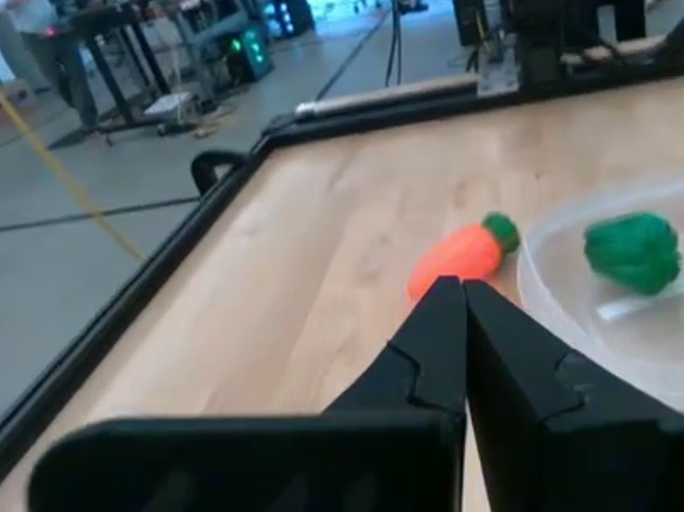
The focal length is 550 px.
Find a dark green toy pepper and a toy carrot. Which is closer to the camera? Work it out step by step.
Dark green toy pepper: at (633, 255), depth ≈ 31.9 cm
Toy carrot: at (470, 251), depth ≈ 37.6 cm
Compare the depths: 31.9 < 37.6
Closer to the camera: dark green toy pepper
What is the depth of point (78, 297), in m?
2.057
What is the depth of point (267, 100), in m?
3.506
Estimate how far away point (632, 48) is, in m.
0.698
